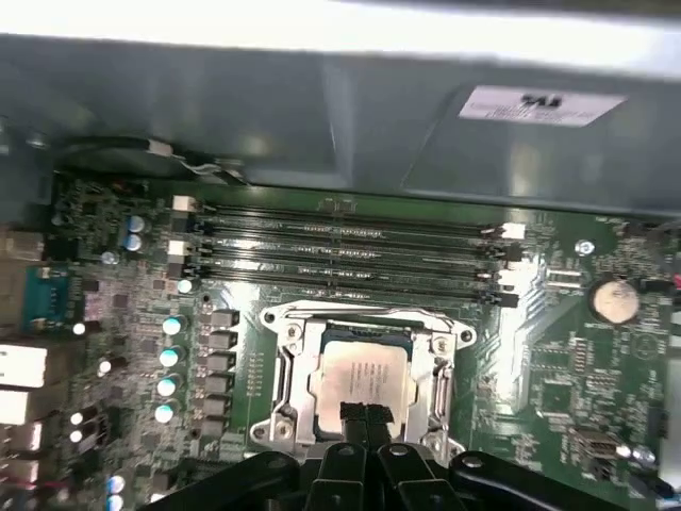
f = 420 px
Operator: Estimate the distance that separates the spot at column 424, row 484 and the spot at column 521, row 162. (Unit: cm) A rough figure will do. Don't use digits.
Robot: Ten centimetres
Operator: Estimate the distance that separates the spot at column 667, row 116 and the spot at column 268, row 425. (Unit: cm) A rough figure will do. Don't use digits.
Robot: Nineteen centimetres
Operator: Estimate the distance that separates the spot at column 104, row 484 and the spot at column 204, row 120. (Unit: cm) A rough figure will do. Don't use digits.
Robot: Nineteen centimetres
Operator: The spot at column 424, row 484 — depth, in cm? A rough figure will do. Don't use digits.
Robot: Nine centimetres
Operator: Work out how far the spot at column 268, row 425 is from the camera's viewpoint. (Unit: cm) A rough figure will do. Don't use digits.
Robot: Twenty centimetres
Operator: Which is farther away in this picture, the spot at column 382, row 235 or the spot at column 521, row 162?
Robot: The spot at column 382, row 235
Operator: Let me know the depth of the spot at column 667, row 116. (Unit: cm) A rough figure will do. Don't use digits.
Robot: Nine centimetres
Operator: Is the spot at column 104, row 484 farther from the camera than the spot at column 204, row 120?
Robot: Yep
